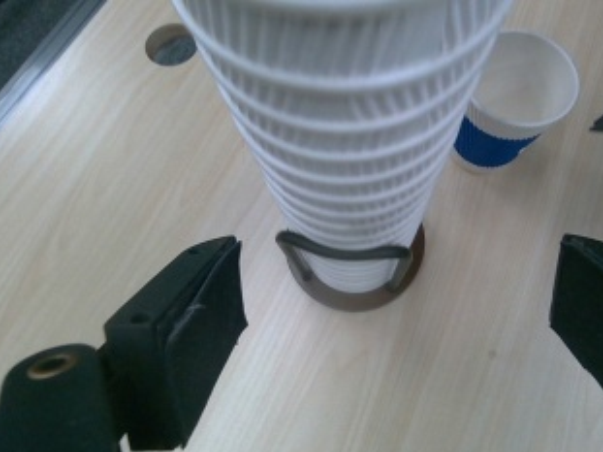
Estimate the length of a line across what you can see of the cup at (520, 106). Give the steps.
True size ≈ 9.6 cm
Opposite edges: (494, 168), (549, 40)
Size in the image = sqrt((549 - 494)^2 + (168 - 40)^2) = 139 px
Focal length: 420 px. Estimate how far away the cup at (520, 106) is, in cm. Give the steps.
Depth = focal length * true size / size in the image = 420 * 9.6 / 139 = 29.0 cm
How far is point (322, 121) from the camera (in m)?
0.106
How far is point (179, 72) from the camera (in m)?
0.383
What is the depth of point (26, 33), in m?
1.185
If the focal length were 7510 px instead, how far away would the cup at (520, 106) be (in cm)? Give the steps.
Depth = focal length * true size / size in the image = 7510 * 9.6 / 139 = 518.7 cm
